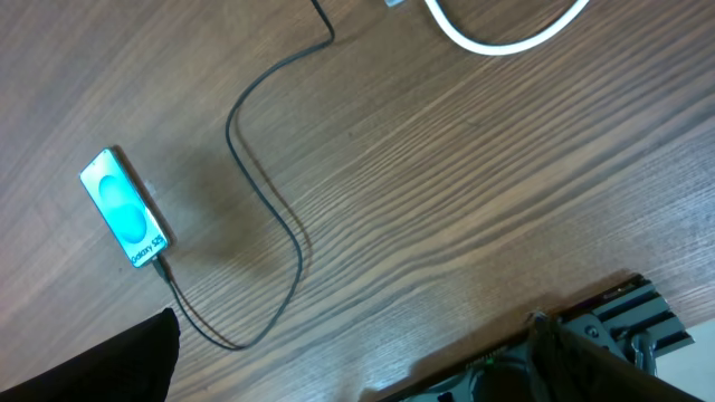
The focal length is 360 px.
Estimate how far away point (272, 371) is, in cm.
43.1
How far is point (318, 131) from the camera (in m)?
0.376
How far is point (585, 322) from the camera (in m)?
0.302
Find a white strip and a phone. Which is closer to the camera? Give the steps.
White strip: at (485, 49), depth ≈ 31.7 cm
Phone: at (127, 216), depth ≈ 45.0 cm
Compare the depths: 31.7 < 45.0
Closer: white strip
